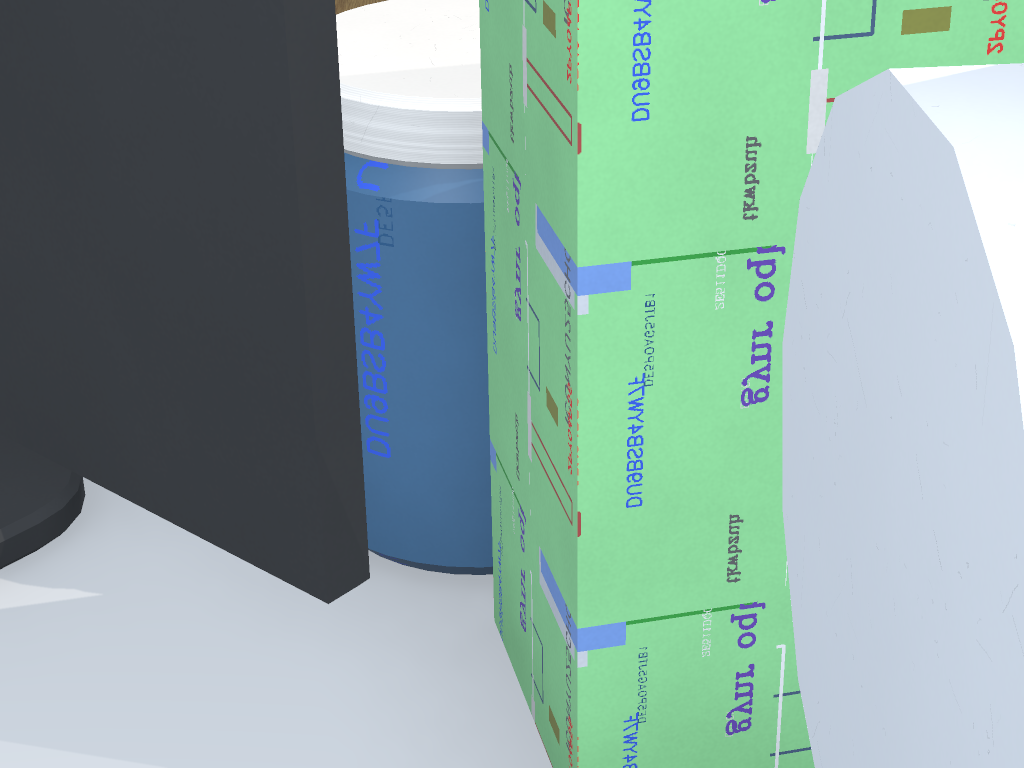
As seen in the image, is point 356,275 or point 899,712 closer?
point 899,712

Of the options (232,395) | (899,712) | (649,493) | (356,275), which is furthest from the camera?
(356,275)

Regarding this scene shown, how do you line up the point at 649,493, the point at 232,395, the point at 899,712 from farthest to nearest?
the point at 649,493 > the point at 232,395 > the point at 899,712

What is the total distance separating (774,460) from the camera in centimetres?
32.1

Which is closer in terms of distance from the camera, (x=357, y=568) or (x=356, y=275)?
(x=357, y=568)

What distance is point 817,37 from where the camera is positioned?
0.942 feet

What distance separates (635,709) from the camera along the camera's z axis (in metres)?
0.339

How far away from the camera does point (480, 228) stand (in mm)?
380

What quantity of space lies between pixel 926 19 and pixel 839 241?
85mm

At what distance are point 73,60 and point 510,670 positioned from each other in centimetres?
18.8

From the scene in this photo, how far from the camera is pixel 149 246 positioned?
250mm

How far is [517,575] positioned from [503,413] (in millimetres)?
33

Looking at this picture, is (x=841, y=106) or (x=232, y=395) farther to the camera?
(x=232, y=395)

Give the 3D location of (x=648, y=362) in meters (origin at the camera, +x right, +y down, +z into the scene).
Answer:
(0.022, -0.003, 0.306)

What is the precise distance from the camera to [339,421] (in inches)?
9.60

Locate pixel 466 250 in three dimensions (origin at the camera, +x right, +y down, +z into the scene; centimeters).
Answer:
(-0.9, -2.7, 38.2)

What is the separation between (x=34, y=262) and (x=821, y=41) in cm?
12.1

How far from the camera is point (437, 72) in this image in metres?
0.386

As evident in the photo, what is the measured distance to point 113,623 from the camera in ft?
1.348

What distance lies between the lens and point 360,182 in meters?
0.383

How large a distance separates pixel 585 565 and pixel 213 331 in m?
0.098

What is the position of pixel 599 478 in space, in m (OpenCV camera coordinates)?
(0.015, 0.016, 0.314)

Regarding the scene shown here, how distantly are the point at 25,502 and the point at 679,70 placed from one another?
0.218m
